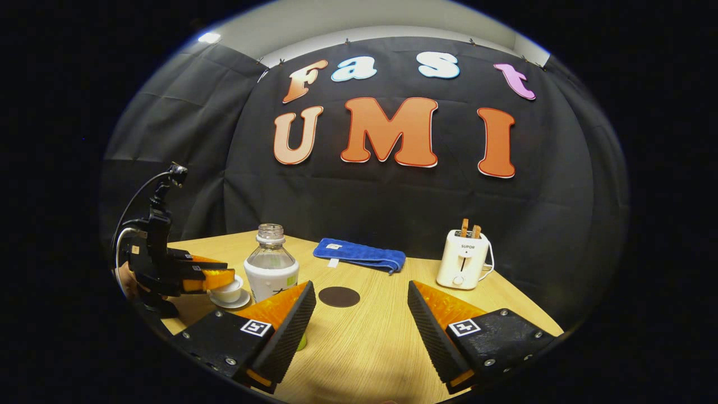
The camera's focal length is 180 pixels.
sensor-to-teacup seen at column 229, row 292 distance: 21 cm
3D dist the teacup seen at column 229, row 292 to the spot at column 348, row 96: 82 cm
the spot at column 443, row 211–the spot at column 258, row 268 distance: 57 cm
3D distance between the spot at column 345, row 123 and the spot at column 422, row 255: 64 cm
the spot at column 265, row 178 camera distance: 79 cm
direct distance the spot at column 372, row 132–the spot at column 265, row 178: 57 cm
